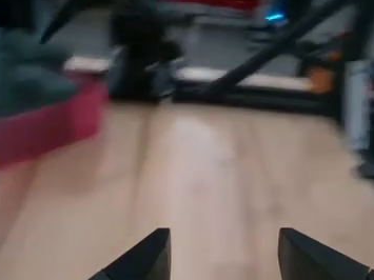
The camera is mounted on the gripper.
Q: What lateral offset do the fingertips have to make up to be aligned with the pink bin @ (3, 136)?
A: I'd say 24.1cm left.
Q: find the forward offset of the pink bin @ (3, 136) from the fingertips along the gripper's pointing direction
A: Approx. 30.5cm.
